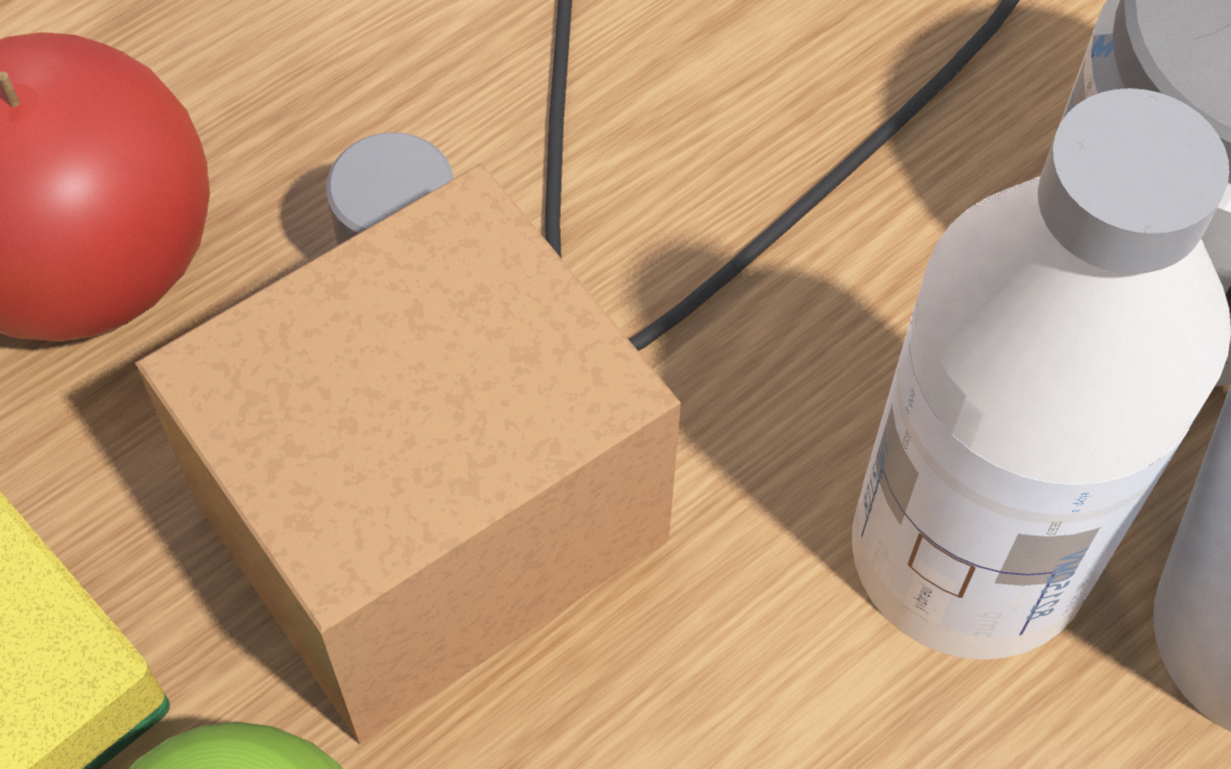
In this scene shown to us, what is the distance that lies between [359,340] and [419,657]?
0.238 feet

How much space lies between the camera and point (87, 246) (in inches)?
17.68

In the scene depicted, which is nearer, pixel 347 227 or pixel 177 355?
pixel 177 355

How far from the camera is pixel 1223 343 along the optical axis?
365mm

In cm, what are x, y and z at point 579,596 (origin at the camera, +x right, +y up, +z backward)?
(-0.9, -5.1, -46.4)

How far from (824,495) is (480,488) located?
4.52 inches

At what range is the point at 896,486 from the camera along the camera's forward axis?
0.417 meters

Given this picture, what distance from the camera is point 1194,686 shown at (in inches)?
17.58

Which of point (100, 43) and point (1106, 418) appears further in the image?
point (100, 43)

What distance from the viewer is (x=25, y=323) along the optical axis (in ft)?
1.517

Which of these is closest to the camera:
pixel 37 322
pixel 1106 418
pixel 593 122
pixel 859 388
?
pixel 1106 418

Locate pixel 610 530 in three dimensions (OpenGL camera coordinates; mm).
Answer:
(-1, -34, -442)

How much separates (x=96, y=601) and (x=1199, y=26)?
290 mm

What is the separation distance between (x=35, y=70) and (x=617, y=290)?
15.6 cm

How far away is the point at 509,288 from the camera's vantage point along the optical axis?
421 mm

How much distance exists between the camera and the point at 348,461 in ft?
1.316

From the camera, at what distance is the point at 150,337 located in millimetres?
500
